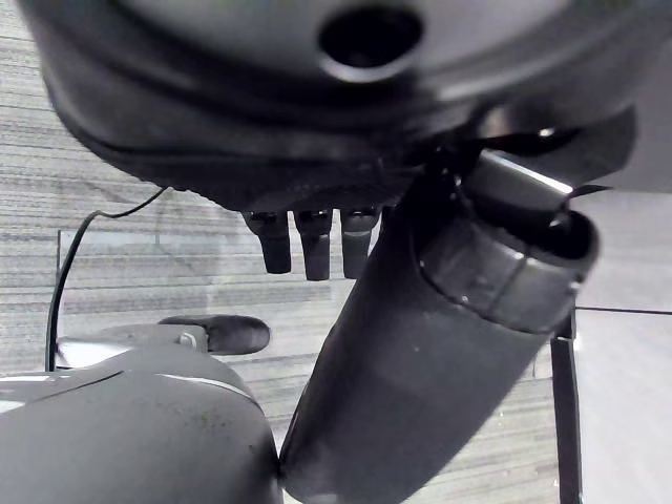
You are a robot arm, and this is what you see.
What distance is the surface at (11,89) from the camera at?
A. 29.7 centimetres
B. 50.9 centimetres
C. 150.0 centimetres
D. 87.4 centimetres
=> B
Can you tell how much farther the camera is from the surface at (288,334) than from the surface at (437,414)?
A. 27.3 centimetres
B. 56.6 centimetres
=> B
The surface at (165,85) is how far from the camera?
A. 4.9 centimetres
B. 10.4 centimetres
C. 2.3 centimetres
=> A
What's the camera's distance to the surface at (280,356)?
A. 61.7 centimetres
B. 108.9 centimetres
=> A
